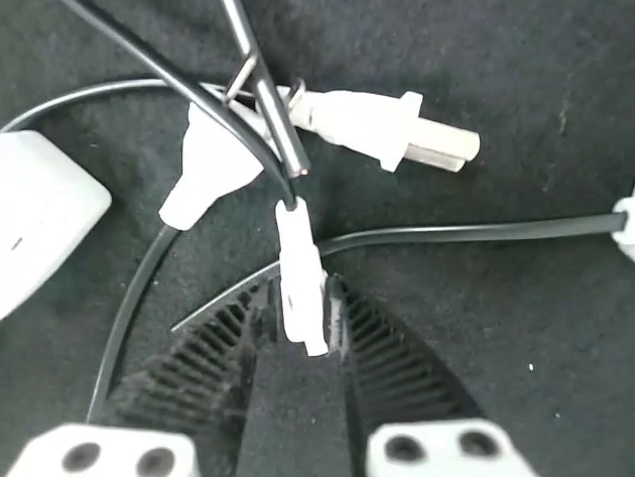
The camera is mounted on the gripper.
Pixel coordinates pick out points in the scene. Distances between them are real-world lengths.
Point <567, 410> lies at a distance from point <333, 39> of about 143 mm.
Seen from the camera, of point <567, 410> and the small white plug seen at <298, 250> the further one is point <567, 410>.
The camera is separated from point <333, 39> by 114 mm.
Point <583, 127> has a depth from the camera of 119 mm.
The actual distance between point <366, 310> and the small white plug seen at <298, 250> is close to 24 mm.
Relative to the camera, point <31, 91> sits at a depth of 122 mm.
